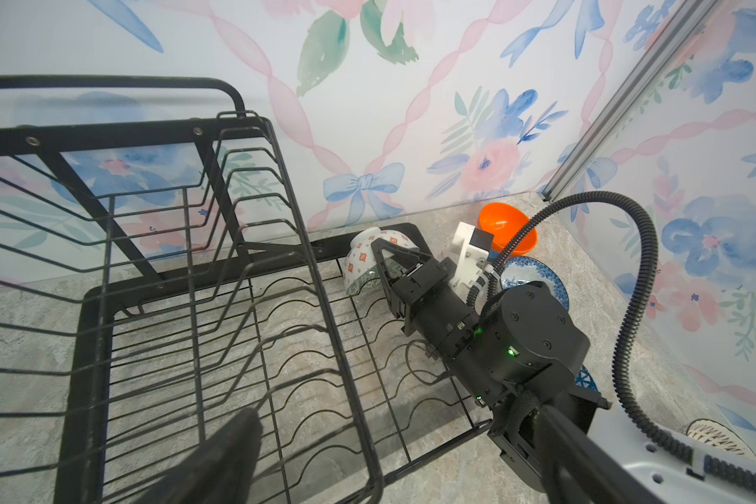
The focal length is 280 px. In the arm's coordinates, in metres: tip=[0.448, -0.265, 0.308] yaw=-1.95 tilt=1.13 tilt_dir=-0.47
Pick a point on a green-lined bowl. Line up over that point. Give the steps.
Green-lined bowl: pixel (361, 262)
Where the gripper would land: (377, 442)
Error right in the image ≈ -0.006 m
Error up in the image ≈ 0.194 m
Image right, in the arm's axes = (cos(yaw), sin(yaw)) = (cos(-1.95), sin(-1.95)) = (-0.370, -0.929)
Image up, in the arm's axes = (-sin(yaw), cos(yaw)) = (0.929, -0.370)
Move = error right × image right + error up × image up = -0.006 × (-0.370, -0.929) + 0.194 × (0.929, -0.370) = (0.182, -0.066) m
New position = tip + move = (0.448, -0.265) + (0.182, -0.066) = (0.630, -0.331) m
Distance to move = √(0.182² + (-0.066)²) = 0.194 m
Lined up before moving (within 0.02 m)? 0.194 ≥ 0.02, so no
